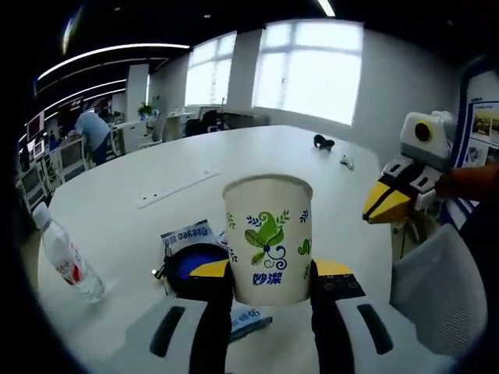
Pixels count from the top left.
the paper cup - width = 5 cm
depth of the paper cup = 10 cm
